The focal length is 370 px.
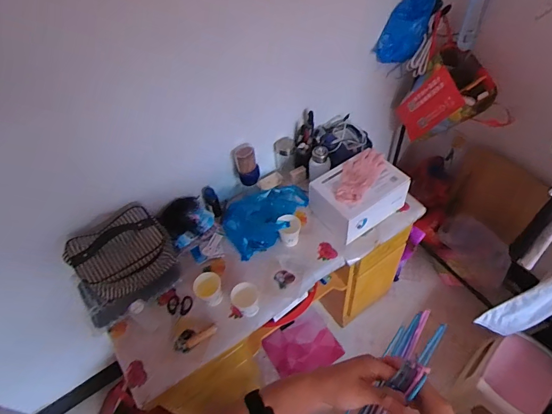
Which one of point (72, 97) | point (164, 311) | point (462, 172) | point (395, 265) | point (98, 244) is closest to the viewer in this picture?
point (72, 97)

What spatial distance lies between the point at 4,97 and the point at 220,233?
27.70 inches

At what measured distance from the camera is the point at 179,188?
3.603 feet

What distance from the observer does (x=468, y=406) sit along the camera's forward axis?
129.3cm

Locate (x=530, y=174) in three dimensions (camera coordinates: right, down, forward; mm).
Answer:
(998, -128, 1403)

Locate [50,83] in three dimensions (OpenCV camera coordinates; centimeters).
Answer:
(-30.7, -16.9, 52.5)

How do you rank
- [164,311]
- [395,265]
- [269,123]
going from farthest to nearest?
[395,265] → [269,123] → [164,311]

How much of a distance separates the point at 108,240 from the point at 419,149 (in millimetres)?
1258

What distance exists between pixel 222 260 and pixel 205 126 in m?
0.386

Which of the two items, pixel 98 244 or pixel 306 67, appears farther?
pixel 306 67

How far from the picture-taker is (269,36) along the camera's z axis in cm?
105.0

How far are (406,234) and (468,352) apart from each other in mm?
706

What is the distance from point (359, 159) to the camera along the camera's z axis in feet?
3.720

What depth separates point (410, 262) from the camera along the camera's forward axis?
1657mm

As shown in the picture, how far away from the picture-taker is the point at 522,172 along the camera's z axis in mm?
1420

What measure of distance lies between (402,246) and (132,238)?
862 millimetres

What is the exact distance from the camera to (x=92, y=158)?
2.620 feet

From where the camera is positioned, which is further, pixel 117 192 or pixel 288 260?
pixel 288 260

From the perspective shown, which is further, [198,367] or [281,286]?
[281,286]

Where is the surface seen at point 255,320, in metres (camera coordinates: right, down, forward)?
(-0.053, 0.300, 0.990)

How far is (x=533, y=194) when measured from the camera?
1.413m

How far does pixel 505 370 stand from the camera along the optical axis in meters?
1.208

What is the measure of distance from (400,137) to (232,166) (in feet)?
2.642
